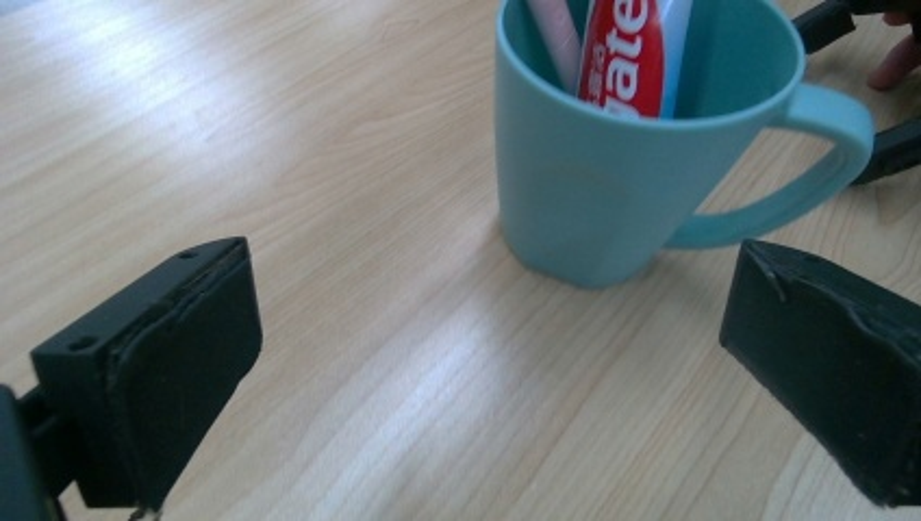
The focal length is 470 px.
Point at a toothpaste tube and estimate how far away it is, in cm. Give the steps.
Position in the image: (635, 27)
Edge pixels: (583, 45), (681, 62)
Size in the image = sqrt((681 - 583)**2 + (62 - 45)**2) = 99 px
Actual size ~ 3.0 cm
Depth = focal length * actual size / size in the image = 470 * 3.0 / 99 = 14.2 cm
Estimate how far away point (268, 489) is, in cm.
16.6
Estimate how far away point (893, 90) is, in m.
0.275
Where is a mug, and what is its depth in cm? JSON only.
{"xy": [609, 179], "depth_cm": 14.0}
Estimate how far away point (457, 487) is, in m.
0.166
